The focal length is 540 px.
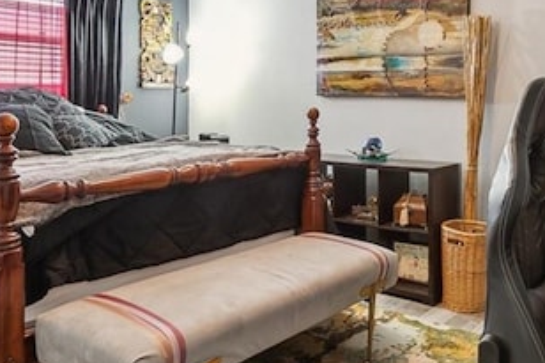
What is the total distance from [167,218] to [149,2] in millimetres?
3063

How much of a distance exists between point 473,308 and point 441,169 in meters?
0.84

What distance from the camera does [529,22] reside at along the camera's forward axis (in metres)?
2.98

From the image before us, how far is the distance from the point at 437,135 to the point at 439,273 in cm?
90

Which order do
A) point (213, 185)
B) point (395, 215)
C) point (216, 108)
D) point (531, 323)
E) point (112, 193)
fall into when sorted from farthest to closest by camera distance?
point (216, 108) → point (395, 215) → point (213, 185) → point (112, 193) → point (531, 323)

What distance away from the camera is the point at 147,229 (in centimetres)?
236

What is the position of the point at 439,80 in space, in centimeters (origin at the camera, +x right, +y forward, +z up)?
(111, 341, 66)

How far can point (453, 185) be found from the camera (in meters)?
3.42

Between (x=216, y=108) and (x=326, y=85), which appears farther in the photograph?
(x=216, y=108)

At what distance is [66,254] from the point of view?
85.1 inches

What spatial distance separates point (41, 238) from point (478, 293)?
226 centimetres

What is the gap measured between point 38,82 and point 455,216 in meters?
3.14

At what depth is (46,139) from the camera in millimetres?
3419

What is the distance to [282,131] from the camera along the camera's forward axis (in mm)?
4575

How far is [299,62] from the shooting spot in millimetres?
4331

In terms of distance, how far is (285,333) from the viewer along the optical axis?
2.12 meters

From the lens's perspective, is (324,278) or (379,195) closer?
(324,278)

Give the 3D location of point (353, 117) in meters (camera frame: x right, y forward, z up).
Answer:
(0.61, 4.02, 0.48)

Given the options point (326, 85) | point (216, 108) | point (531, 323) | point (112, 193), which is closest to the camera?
point (531, 323)

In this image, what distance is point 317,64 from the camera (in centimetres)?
415

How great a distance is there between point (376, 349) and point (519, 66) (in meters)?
1.85

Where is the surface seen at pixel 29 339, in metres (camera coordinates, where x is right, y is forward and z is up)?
(-0.78, 2.07, -0.51)

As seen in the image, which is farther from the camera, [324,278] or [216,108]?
[216,108]
